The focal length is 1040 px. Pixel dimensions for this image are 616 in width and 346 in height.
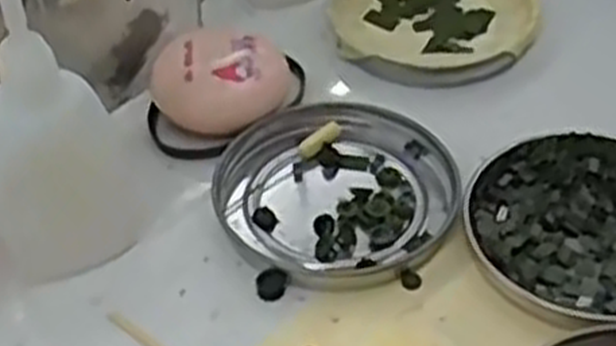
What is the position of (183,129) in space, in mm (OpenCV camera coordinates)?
(-44, -15, 368)

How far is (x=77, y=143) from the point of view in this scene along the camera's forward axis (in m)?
0.299

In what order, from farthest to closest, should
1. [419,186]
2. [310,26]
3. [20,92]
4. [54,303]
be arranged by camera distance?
[310,26] → [419,186] → [54,303] → [20,92]

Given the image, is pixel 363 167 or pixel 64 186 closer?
pixel 64 186

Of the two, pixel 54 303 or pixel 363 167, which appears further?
pixel 363 167

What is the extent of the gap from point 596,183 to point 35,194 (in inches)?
7.08

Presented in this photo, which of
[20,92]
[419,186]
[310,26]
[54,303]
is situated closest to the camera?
[20,92]

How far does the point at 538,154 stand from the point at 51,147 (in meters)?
0.161

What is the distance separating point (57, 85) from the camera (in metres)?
0.293

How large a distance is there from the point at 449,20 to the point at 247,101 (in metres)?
0.103

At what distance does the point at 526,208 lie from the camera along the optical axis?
34.1 cm

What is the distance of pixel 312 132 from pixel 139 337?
103 millimetres

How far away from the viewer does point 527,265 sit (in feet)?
1.062

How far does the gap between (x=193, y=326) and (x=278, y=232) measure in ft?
0.149

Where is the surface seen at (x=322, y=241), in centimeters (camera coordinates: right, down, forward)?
(0.5, 2.2, 33.5)

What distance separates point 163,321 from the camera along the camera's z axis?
316 millimetres

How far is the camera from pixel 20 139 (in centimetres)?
29.2

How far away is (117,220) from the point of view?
324mm

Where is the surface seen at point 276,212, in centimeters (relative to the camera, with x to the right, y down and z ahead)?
(-1.0, 1.3, 34.7)

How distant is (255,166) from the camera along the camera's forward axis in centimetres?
36.5

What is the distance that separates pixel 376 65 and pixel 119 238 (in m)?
0.123

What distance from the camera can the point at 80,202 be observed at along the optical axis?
31.2 cm
